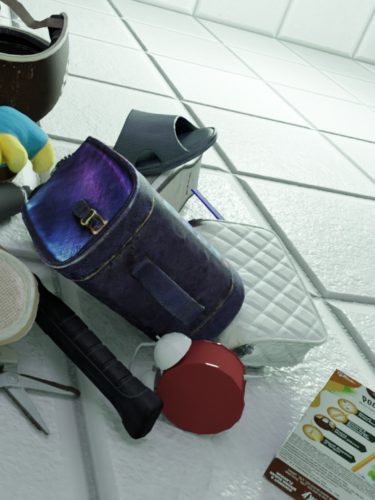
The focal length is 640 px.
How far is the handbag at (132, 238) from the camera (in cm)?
67.4
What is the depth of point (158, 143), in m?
0.90
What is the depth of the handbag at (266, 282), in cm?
76.7
